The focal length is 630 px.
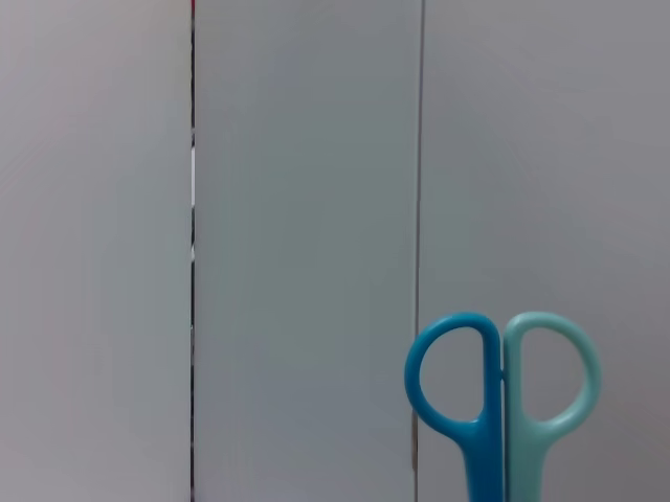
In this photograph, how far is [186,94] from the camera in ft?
2.579

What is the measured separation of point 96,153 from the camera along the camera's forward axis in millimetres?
726

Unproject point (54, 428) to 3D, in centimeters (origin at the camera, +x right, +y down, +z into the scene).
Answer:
(-32.0, 19.6, 71.4)

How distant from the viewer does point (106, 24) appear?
2.370ft

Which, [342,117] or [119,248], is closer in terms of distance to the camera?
[342,117]

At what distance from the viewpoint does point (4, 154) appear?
67.0cm

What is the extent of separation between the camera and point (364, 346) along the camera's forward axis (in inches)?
21.16

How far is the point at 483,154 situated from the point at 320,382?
10.54 inches

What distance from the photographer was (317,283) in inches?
23.21

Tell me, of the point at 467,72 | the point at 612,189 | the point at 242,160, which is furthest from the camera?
the point at 242,160

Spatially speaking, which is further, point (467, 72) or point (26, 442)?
point (26, 442)

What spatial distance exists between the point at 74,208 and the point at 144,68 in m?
0.184

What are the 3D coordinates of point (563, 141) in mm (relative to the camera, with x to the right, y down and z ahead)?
(135, -68, 390)

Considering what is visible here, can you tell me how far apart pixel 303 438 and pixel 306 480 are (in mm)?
39

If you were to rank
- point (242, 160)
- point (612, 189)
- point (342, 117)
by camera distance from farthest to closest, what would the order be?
point (242, 160) > point (342, 117) > point (612, 189)

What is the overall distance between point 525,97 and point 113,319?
1.781 ft

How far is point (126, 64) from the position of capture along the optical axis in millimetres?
739

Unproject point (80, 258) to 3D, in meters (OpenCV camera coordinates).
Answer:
(-0.296, 0.007, 0.722)

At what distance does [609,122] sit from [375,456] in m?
0.318

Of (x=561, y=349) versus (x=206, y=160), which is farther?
(x=206, y=160)

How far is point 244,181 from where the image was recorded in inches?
27.39

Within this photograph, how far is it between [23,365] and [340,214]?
0.399 metres

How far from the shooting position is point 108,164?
73.4 cm
